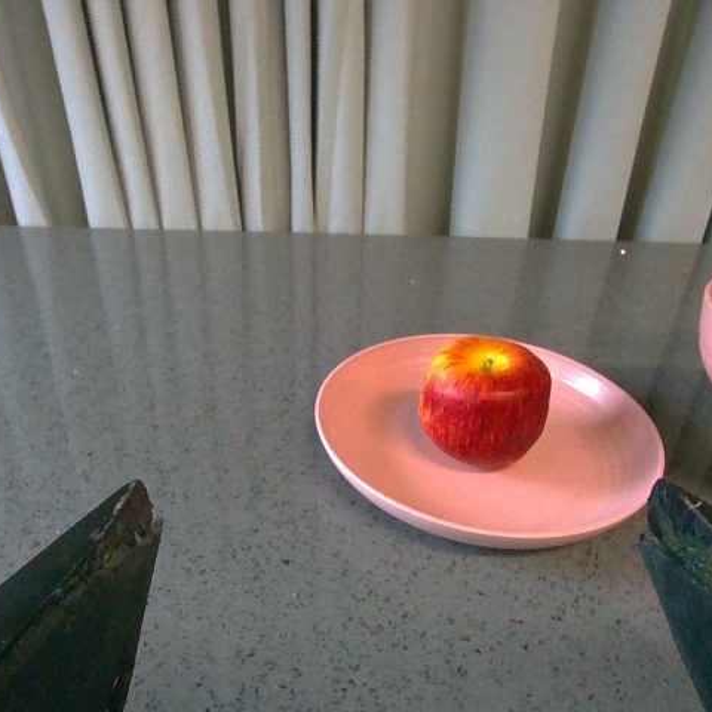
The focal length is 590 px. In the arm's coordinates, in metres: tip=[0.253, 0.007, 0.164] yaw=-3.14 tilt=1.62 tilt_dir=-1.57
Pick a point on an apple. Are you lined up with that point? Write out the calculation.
Apple: at (487, 386)
Spot straight below the gripper: below the picture
Error right in the picture ≈ 0.070 m
Error up in the picture ≈ 0.183 m
Picture right, in the arm's axes = (cos(yaw), sin(yaw)) = (cos(-3.14), sin(-3.14)) = (-1.000, -0.002)
Picture up, in the arm's axes = (-sin(yaw), cos(yaw)) = (0.002, -1.000)
Move = error right · picture right + error up · picture up = 0.070 · (-1.000, -0.002) + 0.183 · (0.002, -1.000) = (-0.070, -0.183) m
Target = tip + move = (0.253, 0.007) + (-0.070, -0.183) = (0.183, -0.176) m
Length of the move = √((-0.070)² + (-0.183)²) = 0.196 m
Lined up (within 0.02 m)? 0.196 ≥ 0.02, so no
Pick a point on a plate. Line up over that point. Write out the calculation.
Plate: at (589, 473)
Spot straight below the gripper: below the picture
Error right in the picture ≈ 0.136 m
Error up in the picture ≈ 0.184 m
Picture right, in the arm's axes = (cos(yaw), sin(yaw)) = (cos(-3.14), sin(-3.14)) = (-1.000, -0.002)
Picture up, in the arm's axes = (-sin(yaw), cos(yaw)) = (0.002, -1.000)
Move = error right · picture right + error up · picture up = 0.136 · (-1.000, -0.002) + 0.184 · (0.002, -1.000) = (-0.136, -0.184) m
Target = tip + move = (0.253, 0.007) + (-0.136, -0.184) = (0.117, -0.177) m
Length of the move = √((-0.136)² + (-0.184)²) = 0.229 m
Lined up to begin with (within 0.02 m)? 0.229 ≥ 0.02, so no
